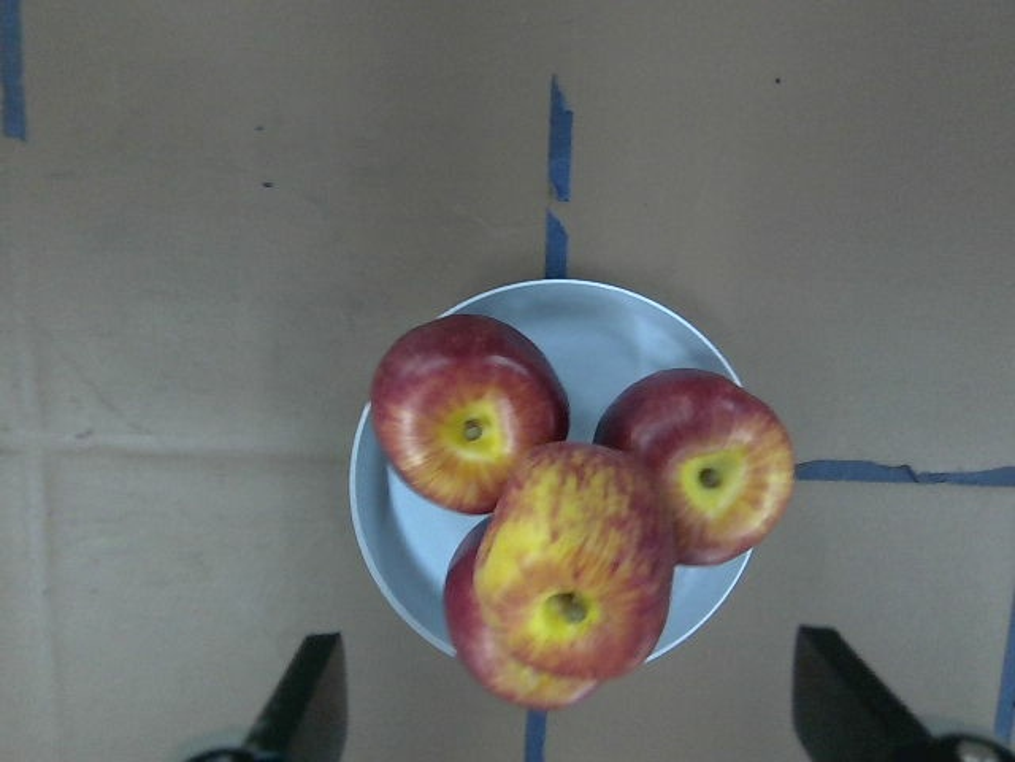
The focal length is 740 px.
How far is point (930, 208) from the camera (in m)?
0.328
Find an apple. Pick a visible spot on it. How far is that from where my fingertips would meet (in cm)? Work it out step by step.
Where the fingertips would meet: pixel (565, 648), depth ≈ 16.0 cm
Apple: pixel (467, 396), depth ≈ 26.3 cm
Forward = object depth − fingertip depth = 26.3 − 16.0 = 10.3 cm
Right of the fingertips ≈ -2.7 cm
Down from the fingertips ≈ -5.3 cm
Total distance = √(forward² + right² + down²) = √(10.3² + (-2.7)² + (-5.3)²) = 11.9 cm
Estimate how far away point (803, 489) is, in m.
0.345
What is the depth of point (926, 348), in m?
0.337
